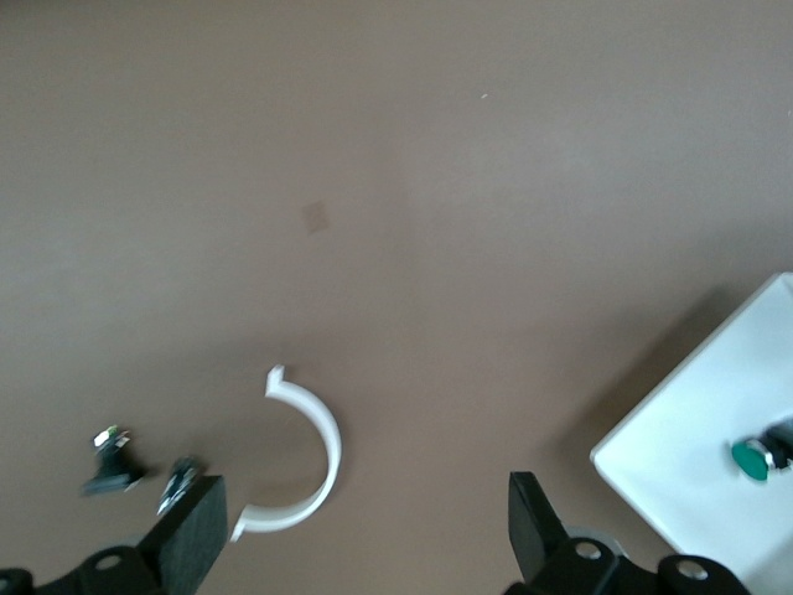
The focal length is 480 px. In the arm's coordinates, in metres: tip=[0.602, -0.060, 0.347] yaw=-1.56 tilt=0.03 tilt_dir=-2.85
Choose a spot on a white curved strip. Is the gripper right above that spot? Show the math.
White curved strip: pixel (257, 520)
Going straight down, the gripper lands at: (388, 322)
Offset right in the image ≈ -0.150 m
Offset up in the image ≈ -0.217 m
Image right, in the arm's axes = (cos(yaw), sin(yaw)) = (cos(-1.56), sin(-1.56)) = (0.011, -1.000)
Image up, in the arm's axes = (-sin(yaw), cos(yaw)) = (1.000, 0.011)
Move = offset right × image right + offset up × image up = -0.150 × (0.011, -1.000) + (-0.217) × (1.000, 0.011) = (-0.219, 0.148) m
Goal = tip + move = (0.602, -0.060) + (-0.219, 0.148) = (0.383, 0.088) m
Distance to move = √((-0.219)² + 0.148²) = 0.264 m
Lined up (within 0.02 m)? 0.264 ≥ 0.02, so no
